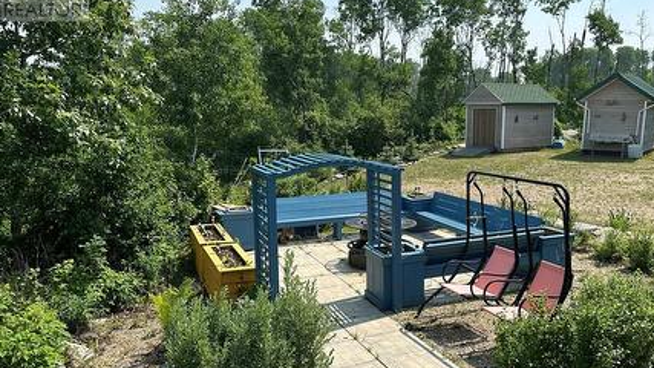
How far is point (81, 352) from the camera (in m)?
5.30
